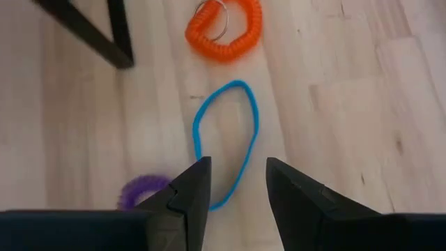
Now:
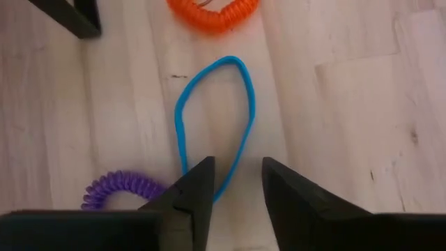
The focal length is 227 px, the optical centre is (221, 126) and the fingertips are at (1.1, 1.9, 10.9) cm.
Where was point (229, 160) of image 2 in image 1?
[238, 166]
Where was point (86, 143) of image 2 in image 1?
[120, 153]
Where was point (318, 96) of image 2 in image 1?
[312, 111]
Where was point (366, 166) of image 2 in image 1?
[357, 170]
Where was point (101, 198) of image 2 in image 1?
[132, 198]
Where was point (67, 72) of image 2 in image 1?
[106, 96]
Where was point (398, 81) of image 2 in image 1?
[382, 98]
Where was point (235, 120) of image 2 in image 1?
[242, 133]
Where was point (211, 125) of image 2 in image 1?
[223, 137]
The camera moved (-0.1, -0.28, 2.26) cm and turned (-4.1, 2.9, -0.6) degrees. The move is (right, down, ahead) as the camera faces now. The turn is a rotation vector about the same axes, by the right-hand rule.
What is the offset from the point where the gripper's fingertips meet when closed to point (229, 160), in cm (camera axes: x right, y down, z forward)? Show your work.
Same point in image 1: (238, 166)
Lens distortion: small
With the camera's turn undone = (238, 166) rotated by (4.1, -2.9, 0.6) degrees = (226, 149)
Shift in y = 149 - 160 = -11 px
Pixels from centre = 149 - 126 = 23 px
Depth = (focal length × move down - pixels from centre × move ahead) / shift = (227 × (-0.28) - 23 × 2.26) / (-11) = (-63.56 - 51.98) / (-11) = -115.54 / (-11) = 10.5 cm
Right of the camera = (x - centre x) × depth / focal length = (229 - 221) × 10.5 / 227 = 0.4 cm
Down from the camera = (y - centre y) × depth / focal length = (160 - 126) × 10.5 / 227 = 1.6 cm
From the fingertips = (right, down, depth) - fingertips = (0.4, 1.6, 10.5) - (1.1, 1.9, 10.9) = (-0.7, -0.3, -0.4) cm
Between the fingers? yes
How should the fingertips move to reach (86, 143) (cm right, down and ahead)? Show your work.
Same point in image 1: (120, 153)
Lens distortion: small
With the camera's turn undone = (120, 153) rotated by (4.1, -2.9, 0.6) degrees = (106, 136)
Shift in x = 106 - 86 = 20 px
Pixels from centre = 106 - 221 = -115 px
Depth = (focal length × move right - pixels from centre × move ahead) / shift = (227 × (-0.1) - (-115) × 2.26) / 20 = (-22.7 - (-259.9)) / 20 = 237.2 / 20 = 11.9 cm
Right of the camera = (x - centre x) × depth / focal length = (86 - 221) × 11.9 / 227 = -7.1 cm
Down from the camera = (y - centre y) × depth / focal length = (143 - 126) × 11.9 / 227 = 0.9 cm
From the fingertips = (right, down, depth) - fingertips = (-7.1, 0.9, 11.9) - (1.1, 1.9, 10.9) = (-8.2, -1.0, 1.0) cm
Between the fingers? no
